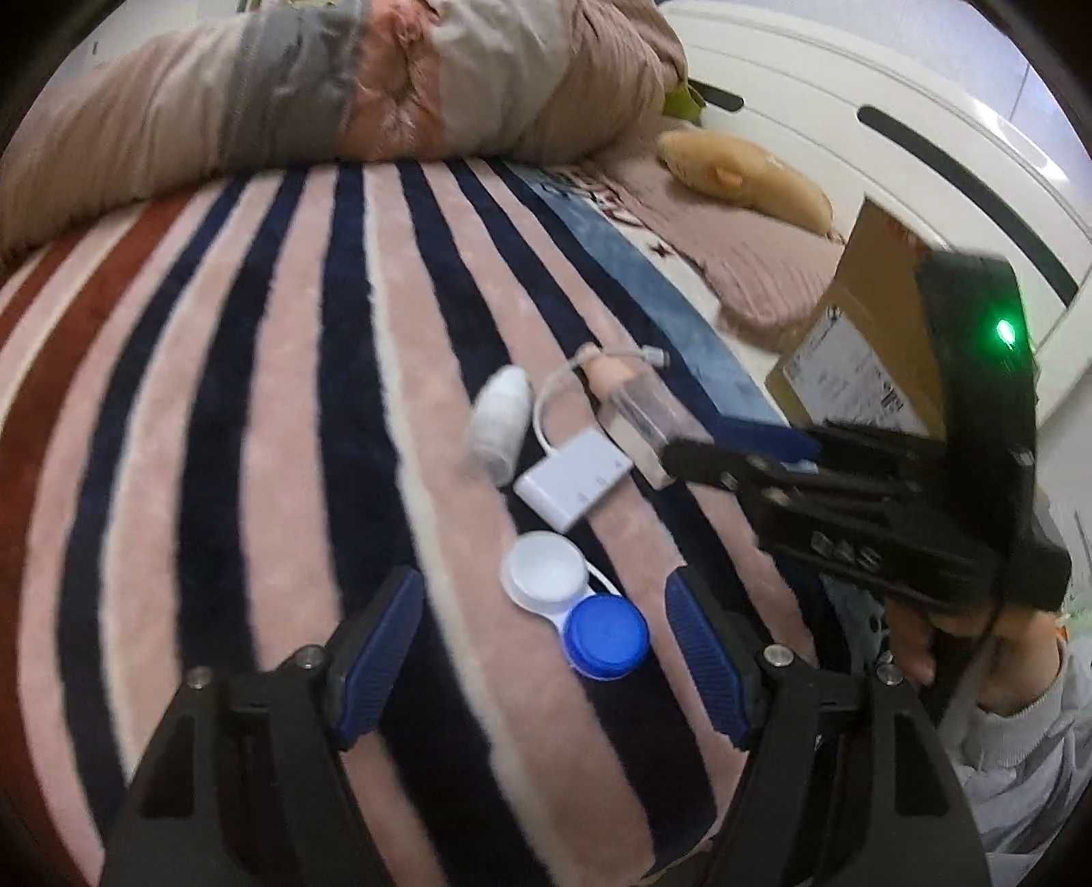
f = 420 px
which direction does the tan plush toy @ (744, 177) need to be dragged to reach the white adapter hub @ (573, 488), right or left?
Left.
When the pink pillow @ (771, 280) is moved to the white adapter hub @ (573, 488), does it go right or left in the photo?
Left.
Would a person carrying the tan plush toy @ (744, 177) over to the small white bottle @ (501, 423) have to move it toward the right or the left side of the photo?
Left.
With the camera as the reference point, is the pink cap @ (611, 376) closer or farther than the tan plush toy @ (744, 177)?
Closer.
